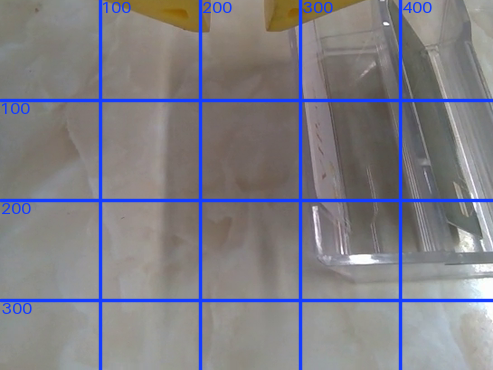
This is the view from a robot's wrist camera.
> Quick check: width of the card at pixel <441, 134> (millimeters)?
14 mm
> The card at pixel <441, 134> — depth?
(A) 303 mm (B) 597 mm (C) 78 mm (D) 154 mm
D
